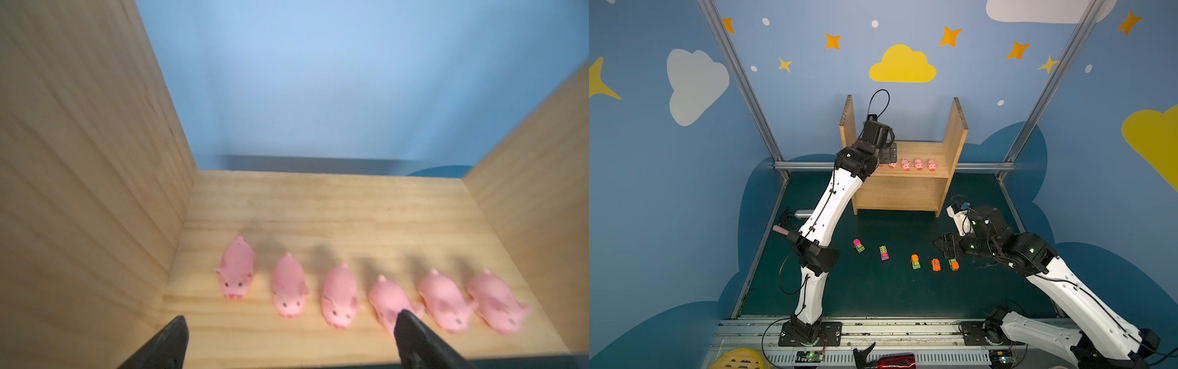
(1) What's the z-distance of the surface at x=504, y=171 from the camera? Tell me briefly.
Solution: Somewhere near 24.4 centimeters.
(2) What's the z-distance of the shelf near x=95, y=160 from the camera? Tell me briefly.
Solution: Somewhere near 11.6 centimeters.
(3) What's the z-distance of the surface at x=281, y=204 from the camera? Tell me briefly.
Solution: Somewhere near 24.8 centimeters.
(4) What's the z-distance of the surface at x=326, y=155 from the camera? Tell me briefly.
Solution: Somewhere near 39.7 centimeters.
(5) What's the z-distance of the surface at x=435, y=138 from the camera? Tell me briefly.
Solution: Somewhere near 38.7 centimeters.
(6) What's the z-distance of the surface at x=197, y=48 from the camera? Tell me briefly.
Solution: Somewhere near 25.5 centimeters.
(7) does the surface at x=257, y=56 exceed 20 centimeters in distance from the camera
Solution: yes
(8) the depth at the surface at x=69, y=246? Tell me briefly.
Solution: It's about 10.1 centimeters away.
